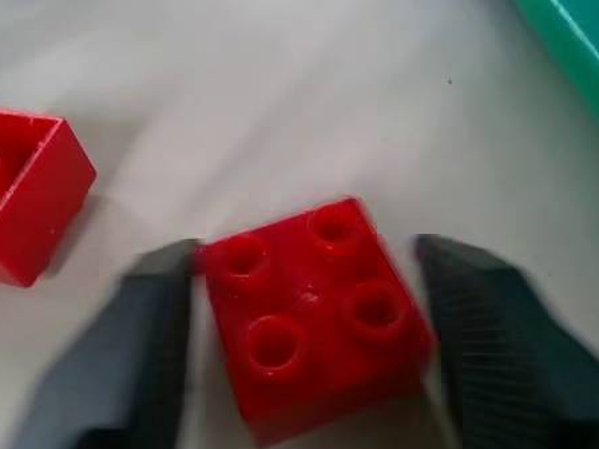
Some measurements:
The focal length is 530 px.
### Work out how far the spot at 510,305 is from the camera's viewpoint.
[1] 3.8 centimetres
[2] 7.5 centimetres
[2]

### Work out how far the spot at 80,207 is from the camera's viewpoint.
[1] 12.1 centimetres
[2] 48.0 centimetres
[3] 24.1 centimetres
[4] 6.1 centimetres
[1]

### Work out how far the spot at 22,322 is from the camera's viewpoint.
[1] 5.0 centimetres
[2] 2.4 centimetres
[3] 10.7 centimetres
[3]

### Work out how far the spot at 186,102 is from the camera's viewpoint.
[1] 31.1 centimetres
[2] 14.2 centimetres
[2]

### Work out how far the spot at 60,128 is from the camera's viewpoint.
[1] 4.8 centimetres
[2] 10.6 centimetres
[2]

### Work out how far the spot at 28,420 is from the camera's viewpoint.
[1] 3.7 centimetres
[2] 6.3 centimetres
[2]

